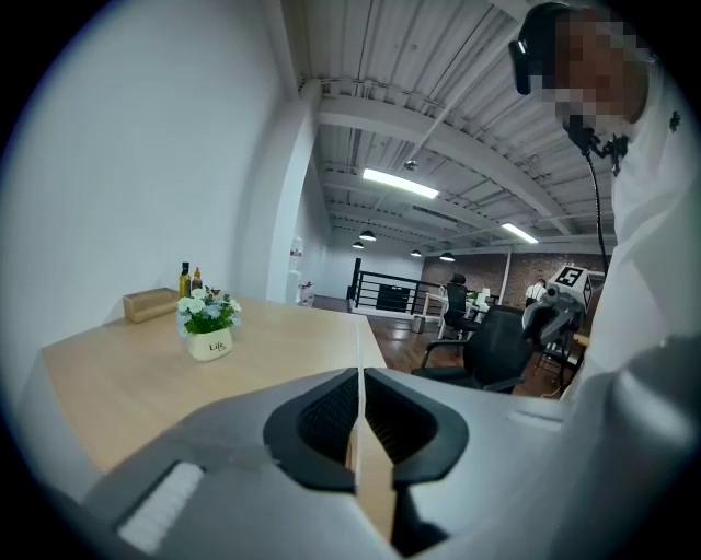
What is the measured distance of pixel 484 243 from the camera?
13.008ft

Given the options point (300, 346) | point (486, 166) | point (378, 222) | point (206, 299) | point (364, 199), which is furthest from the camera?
point (378, 222)

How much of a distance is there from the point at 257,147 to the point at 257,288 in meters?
1.098

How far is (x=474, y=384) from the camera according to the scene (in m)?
0.801

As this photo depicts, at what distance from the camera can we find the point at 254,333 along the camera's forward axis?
53.5cm

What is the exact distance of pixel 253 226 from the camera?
1131 millimetres

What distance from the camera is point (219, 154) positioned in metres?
0.631

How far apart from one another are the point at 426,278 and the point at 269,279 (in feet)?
14.895

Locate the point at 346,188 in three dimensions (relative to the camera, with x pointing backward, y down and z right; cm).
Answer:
(-287.9, -176.9, -14.4)

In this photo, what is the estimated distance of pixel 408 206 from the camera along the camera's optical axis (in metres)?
3.434

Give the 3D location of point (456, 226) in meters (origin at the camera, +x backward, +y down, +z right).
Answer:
(-3.614, -1.368, 2.521)

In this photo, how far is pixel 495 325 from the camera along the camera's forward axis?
0.881 m

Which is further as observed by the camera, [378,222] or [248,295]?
[378,222]

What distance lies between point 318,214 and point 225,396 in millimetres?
3637

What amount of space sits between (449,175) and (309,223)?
8.479 feet

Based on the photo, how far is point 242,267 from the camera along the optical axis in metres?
1.160

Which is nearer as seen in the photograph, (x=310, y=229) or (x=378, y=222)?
(x=310, y=229)

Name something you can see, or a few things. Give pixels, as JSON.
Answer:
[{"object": "thin sheet", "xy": [358, 439]}]
